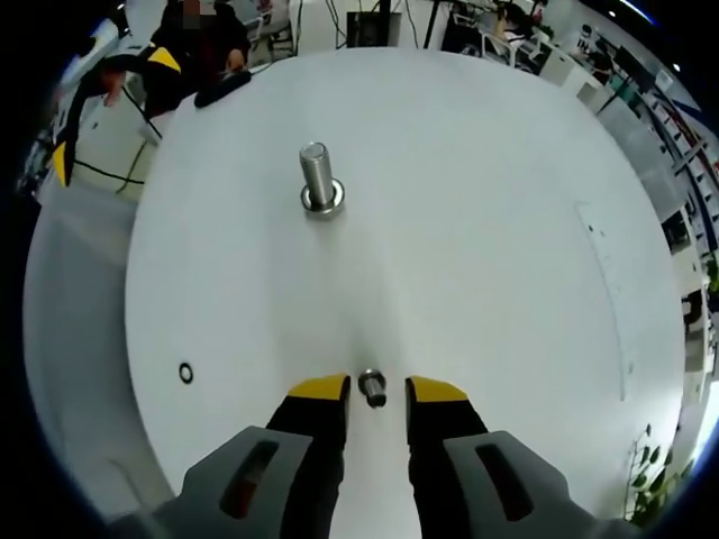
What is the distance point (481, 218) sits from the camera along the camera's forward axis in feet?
0.652

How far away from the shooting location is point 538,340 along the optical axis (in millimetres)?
169

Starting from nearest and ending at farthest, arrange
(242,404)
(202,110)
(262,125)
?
(242,404) < (262,125) < (202,110)

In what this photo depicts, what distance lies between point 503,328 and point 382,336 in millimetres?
102

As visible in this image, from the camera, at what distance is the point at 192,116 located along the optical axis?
246 mm

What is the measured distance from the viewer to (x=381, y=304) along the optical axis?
0.174 meters

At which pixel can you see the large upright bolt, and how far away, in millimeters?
(320, 174), 146 millimeters

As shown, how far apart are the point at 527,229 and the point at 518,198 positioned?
0.038 metres

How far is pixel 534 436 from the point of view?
0.142 meters

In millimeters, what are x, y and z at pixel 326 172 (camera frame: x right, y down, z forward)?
(-27, -69, 147)

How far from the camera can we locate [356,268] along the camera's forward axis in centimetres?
18.1

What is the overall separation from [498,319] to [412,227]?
4.13 inches

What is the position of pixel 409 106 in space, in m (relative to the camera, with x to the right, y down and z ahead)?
(0.054, -0.216, 0.244)

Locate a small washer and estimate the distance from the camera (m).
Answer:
(185, 371), 0.150 m

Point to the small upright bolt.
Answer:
(373,387)

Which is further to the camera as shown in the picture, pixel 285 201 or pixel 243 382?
pixel 285 201

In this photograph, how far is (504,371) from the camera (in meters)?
0.161

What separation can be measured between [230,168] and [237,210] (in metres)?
0.062

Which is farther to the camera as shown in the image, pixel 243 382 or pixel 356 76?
pixel 356 76

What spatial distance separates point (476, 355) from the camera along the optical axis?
0.165 m
